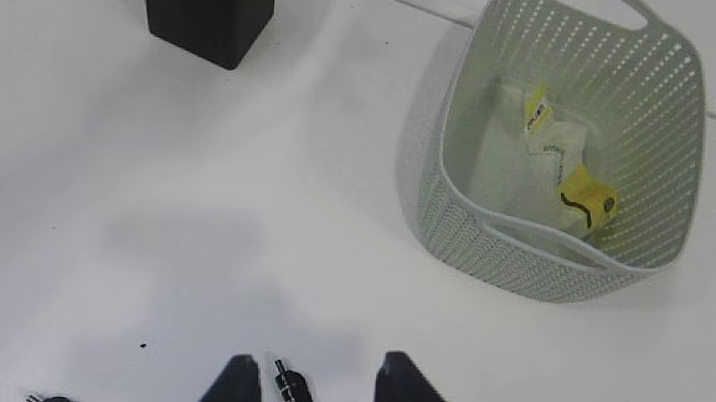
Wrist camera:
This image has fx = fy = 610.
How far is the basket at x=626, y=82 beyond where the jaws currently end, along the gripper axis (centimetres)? About 36.6 centimetres
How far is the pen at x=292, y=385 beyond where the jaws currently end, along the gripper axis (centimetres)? About 19.0 centimetres
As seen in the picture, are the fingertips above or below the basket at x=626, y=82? Below
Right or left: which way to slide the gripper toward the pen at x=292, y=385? Left
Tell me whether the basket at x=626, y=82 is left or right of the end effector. Right
